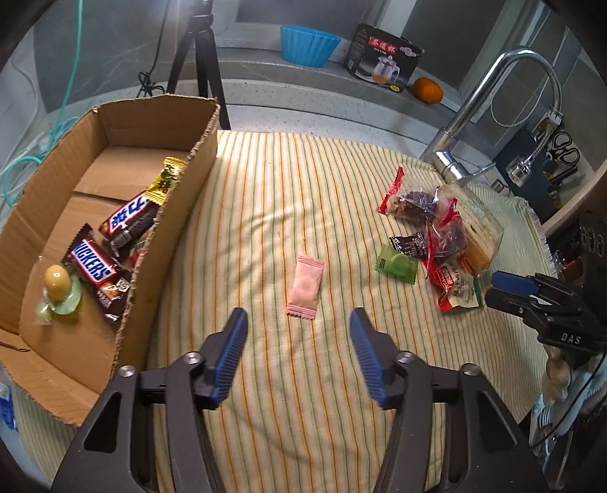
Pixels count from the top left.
Q1. Before I do anything, I need to know how wide the pink sachet seen at x=302, y=302 is.
A: 2.0 centimeters
B: 0.4 centimeters
C: 0.2 centimeters
D: 0.9 centimeters
A1. A

Q2. How far is the yellow packet seen at x=156, y=192 from me, looking through this camera?
A: 2.1 centimeters
B: 15.3 centimeters
C: 7.9 centimeters
D: 4.0 centimeters
A2. B

